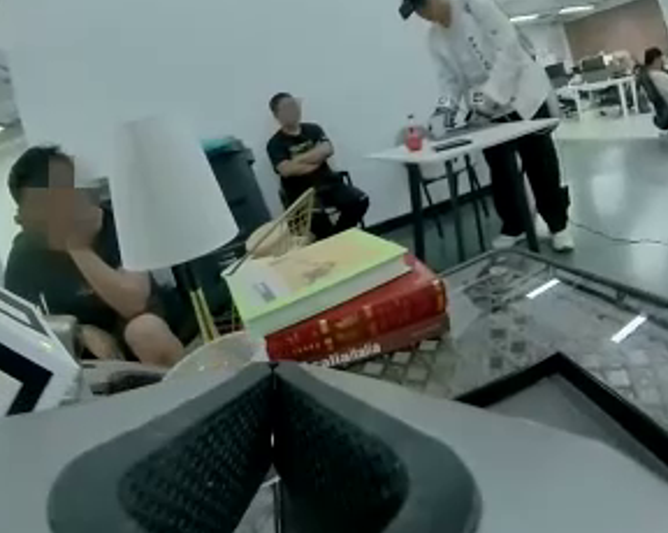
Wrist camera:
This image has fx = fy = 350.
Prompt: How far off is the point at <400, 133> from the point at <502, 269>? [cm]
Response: 228.1 cm

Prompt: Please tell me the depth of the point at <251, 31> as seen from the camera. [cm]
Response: 205.8 cm

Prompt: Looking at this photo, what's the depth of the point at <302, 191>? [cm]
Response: 234.2 cm

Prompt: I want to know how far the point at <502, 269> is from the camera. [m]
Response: 0.601 m

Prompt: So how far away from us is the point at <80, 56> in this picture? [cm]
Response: 177.0 cm

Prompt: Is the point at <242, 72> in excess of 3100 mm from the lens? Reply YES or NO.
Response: NO

